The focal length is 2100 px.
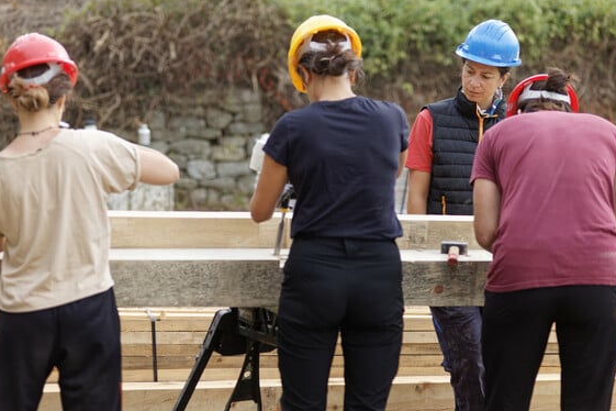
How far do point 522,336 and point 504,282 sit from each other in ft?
0.56

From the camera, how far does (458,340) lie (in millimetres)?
7976

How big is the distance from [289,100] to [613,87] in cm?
453

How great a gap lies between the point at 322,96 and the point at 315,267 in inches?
20.0

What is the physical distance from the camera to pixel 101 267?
19.2 ft

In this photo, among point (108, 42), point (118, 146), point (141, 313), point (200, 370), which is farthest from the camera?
point (108, 42)

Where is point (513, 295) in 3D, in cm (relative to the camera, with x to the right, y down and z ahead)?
(62, 27, 628)

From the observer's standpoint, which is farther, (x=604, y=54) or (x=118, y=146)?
(x=604, y=54)

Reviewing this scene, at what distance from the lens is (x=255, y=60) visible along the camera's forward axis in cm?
2444

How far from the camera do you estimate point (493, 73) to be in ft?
27.3

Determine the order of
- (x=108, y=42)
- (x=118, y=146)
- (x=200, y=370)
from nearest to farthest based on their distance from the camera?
1. (x=118, y=146)
2. (x=200, y=370)
3. (x=108, y=42)

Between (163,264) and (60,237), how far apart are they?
3.00 feet

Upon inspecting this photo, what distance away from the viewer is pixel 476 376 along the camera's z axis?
26.2ft

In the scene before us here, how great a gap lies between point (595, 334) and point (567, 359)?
7.2 inches

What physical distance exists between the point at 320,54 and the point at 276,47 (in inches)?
729

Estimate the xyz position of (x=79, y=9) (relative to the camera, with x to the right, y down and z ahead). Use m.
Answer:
(-2.75, -2.36, 25.25)

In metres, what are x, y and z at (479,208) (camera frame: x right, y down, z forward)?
(0.53, 0.01, 6.52)

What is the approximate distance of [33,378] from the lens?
579cm

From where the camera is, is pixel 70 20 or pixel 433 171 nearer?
pixel 433 171

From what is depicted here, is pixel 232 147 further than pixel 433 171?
Yes

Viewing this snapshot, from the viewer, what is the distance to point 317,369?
6.06m

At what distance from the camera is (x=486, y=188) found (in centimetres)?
648

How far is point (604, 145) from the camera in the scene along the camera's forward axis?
6.29 m
